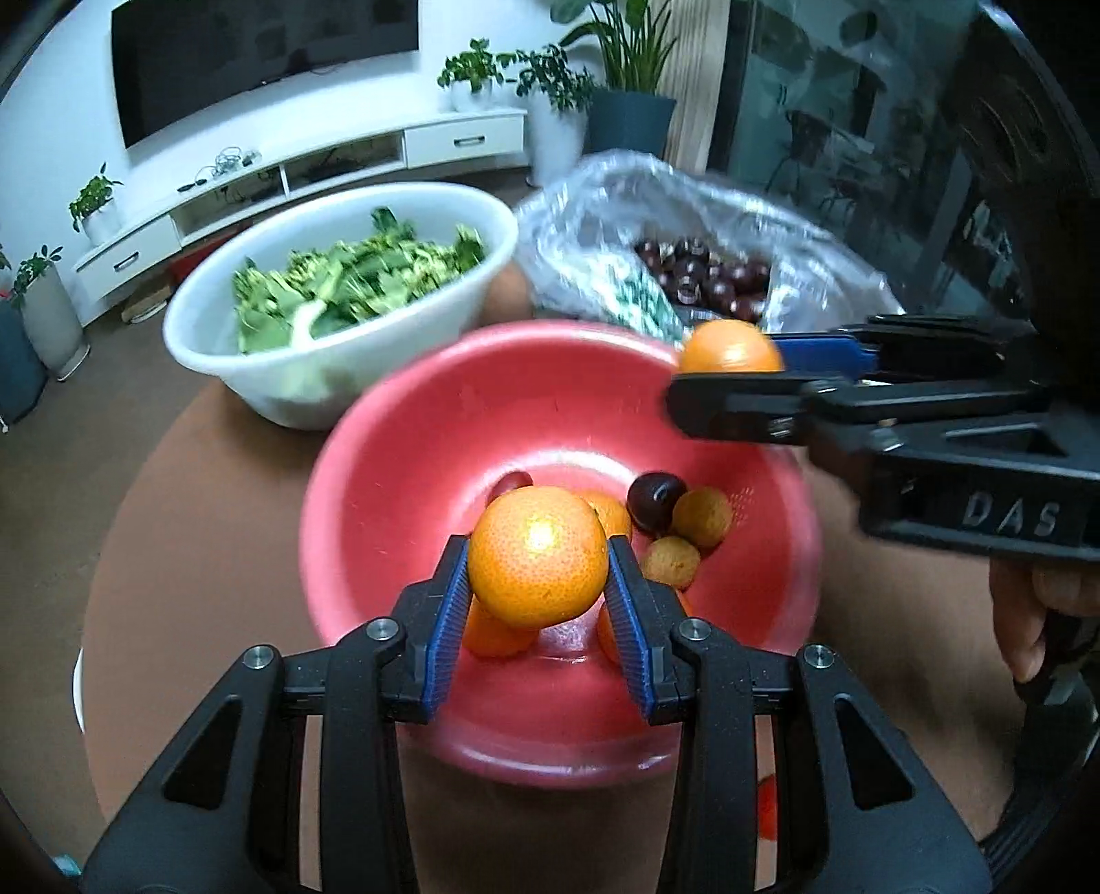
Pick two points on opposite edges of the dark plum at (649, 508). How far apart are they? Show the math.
Physical size ≈ 3.3 cm
Edges: (641, 532), (664, 472)
Size in pixels = √((664 - 641)² + (532 - 472)²) = 64 px
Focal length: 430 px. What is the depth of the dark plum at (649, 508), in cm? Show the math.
Distance = focal length · physical size / size in pixels = 430 · 3.3 / 64 = 22.2 cm
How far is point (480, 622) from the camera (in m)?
0.160
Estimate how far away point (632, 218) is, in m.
0.291
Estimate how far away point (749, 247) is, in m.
0.317
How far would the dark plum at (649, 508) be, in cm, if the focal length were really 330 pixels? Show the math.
Distance = focal length · physical size / size in pixels = 330 · 3.3 / 64 = 17.0 cm
